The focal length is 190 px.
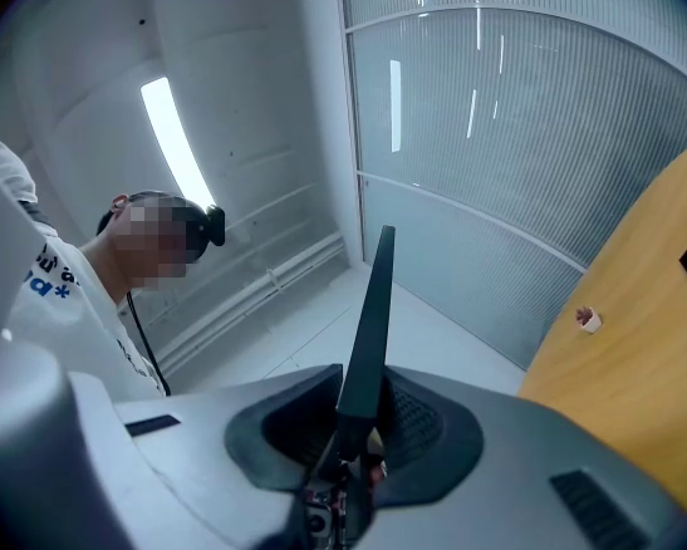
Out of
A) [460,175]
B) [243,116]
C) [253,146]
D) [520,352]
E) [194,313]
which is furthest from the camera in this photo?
[194,313]

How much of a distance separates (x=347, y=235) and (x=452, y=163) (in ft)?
4.79

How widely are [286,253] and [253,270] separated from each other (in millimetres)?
517

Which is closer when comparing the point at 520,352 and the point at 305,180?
the point at 520,352

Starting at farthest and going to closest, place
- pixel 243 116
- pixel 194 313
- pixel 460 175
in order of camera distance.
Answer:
pixel 194 313, pixel 243 116, pixel 460 175

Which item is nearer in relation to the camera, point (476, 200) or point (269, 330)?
point (476, 200)

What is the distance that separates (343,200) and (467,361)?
6.489 ft

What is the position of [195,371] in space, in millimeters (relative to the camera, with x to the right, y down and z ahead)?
(-1795, 1160, 1854)

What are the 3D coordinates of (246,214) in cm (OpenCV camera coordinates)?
(-117.2, -72.6, 211.1)

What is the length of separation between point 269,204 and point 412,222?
1.62 meters

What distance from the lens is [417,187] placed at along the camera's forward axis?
1211 mm

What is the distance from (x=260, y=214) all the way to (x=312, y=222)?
718mm

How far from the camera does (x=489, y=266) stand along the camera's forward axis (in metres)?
1.08

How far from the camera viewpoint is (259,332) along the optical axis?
2.10 meters

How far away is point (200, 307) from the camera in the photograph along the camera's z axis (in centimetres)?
214.3

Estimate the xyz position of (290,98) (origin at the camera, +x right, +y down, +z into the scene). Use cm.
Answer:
(-59.6, -188.8, 156.5)

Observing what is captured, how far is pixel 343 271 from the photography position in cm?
251.0

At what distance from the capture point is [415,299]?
1.92 meters

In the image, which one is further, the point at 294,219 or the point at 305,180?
the point at 294,219

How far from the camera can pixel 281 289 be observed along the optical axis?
2058 millimetres

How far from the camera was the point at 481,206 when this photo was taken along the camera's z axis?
93.1 cm

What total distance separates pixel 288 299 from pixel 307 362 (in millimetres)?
865

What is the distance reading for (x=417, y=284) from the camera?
178.7cm
